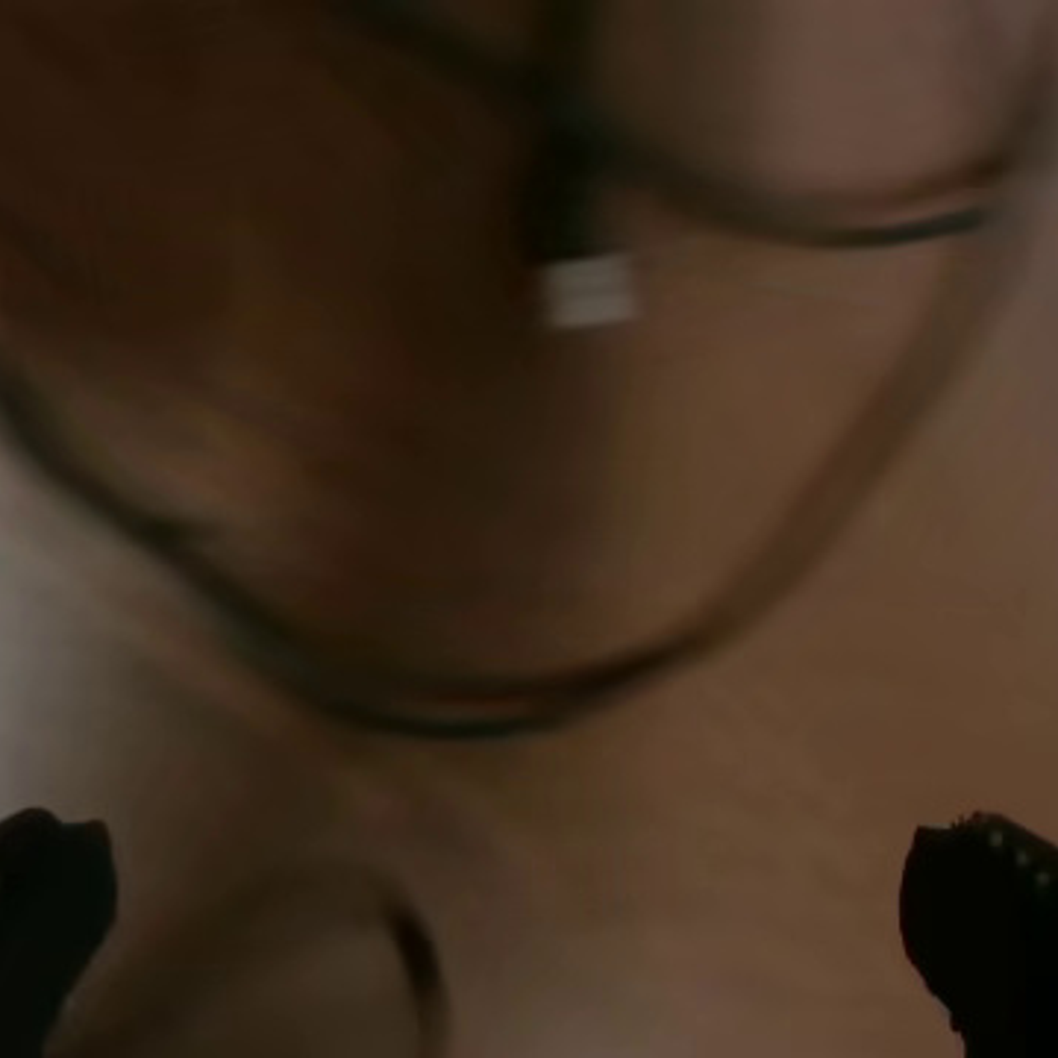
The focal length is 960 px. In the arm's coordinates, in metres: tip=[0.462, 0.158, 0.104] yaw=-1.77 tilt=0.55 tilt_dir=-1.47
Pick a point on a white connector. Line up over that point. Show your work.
White connector: at (589, 292)
Where the gripper would land: (223, 556)
Error right in the image ~ 0.082 m
Error up in the image ~ 0.049 m
Image right, in the arm's axes = (cos(yaw), sin(yaw)) = (cos(-1.77), sin(-1.77)) = (-0.198, -0.980)
Image up, in the arm's axes = (-sin(yaw), cos(yaw)) = (0.980, -0.198)
Move = error right * image right + error up * image up = 0.082 * (-0.198, -0.980) + 0.049 * (0.980, -0.198) = (0.032, -0.090) m
New position = tip + move = (0.462, 0.158) + (0.032, -0.090) = (0.494, 0.068) m
Length of the move = sqrt(0.032**2 + (-0.090)**2) = 0.096 m
Lined up before moving (within 0.02 m)? 0.096 >= 0.02, so no
